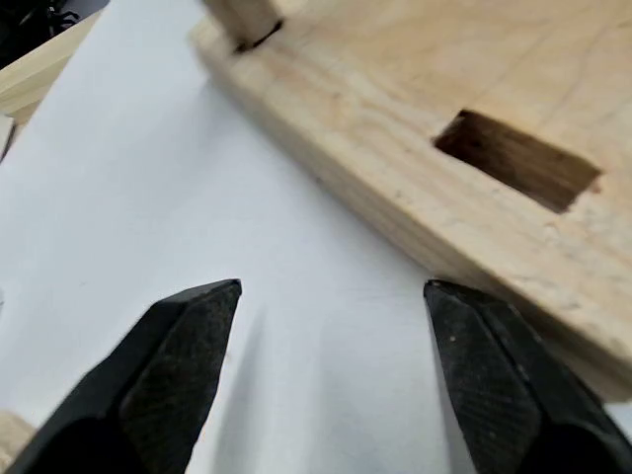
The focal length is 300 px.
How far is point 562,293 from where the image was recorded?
0.218 ft

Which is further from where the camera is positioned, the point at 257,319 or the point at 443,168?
the point at 257,319

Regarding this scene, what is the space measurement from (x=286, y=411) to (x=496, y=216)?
89 mm

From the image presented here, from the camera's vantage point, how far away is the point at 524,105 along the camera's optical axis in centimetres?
8.6

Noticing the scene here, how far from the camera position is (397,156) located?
9.1 centimetres

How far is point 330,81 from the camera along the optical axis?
0.114 meters

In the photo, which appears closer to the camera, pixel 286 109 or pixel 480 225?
pixel 480 225

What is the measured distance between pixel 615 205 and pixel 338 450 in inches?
3.91

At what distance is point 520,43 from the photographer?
0.095 m

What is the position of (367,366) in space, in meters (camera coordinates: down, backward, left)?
(0.035, -0.098, -0.014)

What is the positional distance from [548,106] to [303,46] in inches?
3.79

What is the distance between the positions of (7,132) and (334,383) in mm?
436

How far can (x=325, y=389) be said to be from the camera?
10.1 cm

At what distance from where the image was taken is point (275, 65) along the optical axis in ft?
0.421

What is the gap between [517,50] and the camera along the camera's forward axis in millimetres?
94

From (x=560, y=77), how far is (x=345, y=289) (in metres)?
0.091

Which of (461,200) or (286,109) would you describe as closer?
(461,200)

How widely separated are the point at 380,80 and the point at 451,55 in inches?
0.96

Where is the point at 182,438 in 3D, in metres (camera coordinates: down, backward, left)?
(0.040, -0.068, 0.032)

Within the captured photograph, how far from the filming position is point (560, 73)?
8.6 centimetres

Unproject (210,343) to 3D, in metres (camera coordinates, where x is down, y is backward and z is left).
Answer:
(0.022, -0.080, 0.031)
